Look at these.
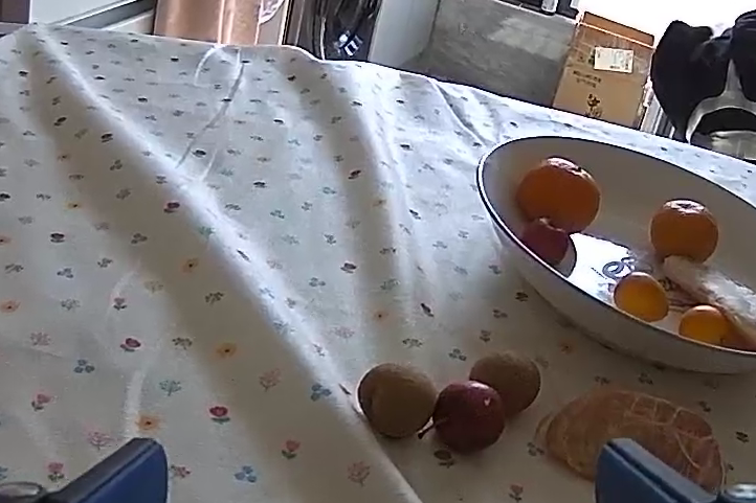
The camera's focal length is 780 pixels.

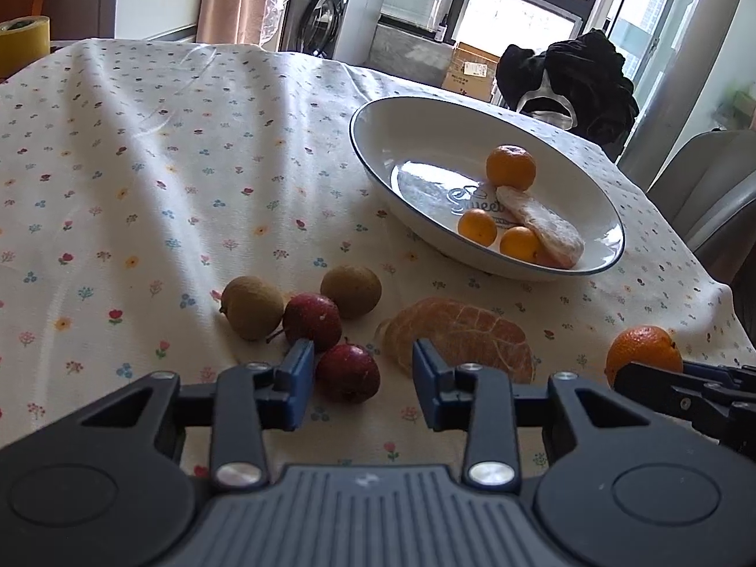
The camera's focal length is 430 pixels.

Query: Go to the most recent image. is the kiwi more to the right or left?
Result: left
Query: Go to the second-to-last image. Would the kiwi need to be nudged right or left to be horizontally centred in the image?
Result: left
